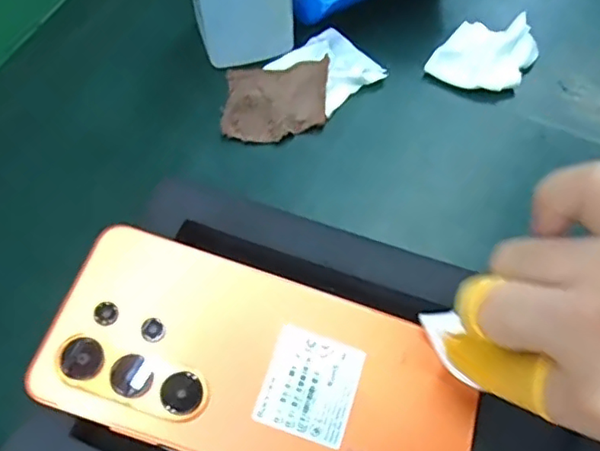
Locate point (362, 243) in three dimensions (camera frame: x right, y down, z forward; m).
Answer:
(0.028, 0.008, 0.262)

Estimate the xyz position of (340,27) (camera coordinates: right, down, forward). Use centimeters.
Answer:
(2.5, -12.1, 36.4)

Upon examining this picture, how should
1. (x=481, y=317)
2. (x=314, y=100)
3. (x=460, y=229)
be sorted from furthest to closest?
(x=314, y=100), (x=460, y=229), (x=481, y=317)

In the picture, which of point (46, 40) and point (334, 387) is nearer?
point (334, 387)

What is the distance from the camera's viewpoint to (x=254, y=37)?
347 mm

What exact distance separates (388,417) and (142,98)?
0.224m

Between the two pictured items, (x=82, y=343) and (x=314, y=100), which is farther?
(x=314, y=100)

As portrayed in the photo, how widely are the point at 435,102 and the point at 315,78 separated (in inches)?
2.80

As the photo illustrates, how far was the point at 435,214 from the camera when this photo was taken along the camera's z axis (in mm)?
302

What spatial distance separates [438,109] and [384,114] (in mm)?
32

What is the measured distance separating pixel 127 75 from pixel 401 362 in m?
0.227

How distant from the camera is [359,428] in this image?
23.0 cm

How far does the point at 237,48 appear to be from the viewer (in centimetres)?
34.8

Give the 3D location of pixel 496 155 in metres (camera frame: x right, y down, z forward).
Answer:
(0.108, -0.038, 0.327)

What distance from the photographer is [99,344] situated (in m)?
0.229

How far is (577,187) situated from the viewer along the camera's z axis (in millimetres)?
188

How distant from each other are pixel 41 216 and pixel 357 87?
0.625 feet

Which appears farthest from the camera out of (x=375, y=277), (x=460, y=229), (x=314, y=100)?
(x=314, y=100)

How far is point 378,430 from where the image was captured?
23.1cm

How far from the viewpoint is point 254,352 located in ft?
0.780

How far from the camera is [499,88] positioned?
1.110 feet

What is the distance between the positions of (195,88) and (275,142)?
0.202 feet

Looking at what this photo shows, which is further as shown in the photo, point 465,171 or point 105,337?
point 465,171
